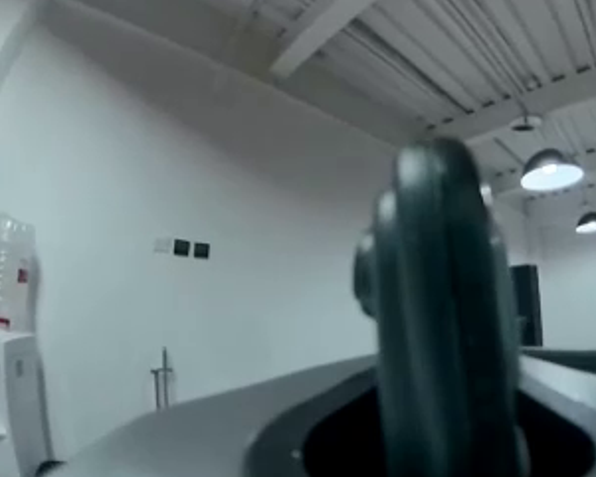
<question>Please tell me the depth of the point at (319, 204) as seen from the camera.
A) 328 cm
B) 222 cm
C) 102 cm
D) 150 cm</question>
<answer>B) 222 cm</answer>
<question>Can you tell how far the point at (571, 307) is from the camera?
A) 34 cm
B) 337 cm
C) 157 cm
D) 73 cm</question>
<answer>B) 337 cm</answer>
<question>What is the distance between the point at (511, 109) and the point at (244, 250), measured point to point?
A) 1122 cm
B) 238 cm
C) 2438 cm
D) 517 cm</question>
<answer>B) 238 cm</answer>
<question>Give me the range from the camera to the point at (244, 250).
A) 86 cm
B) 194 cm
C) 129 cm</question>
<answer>B) 194 cm</answer>
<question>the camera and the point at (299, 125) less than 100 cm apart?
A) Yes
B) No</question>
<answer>B) No</answer>
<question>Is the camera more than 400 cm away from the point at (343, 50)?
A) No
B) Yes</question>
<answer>A) No</answer>
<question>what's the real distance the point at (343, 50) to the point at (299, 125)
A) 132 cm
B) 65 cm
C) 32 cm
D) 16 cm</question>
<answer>B) 65 cm</answer>
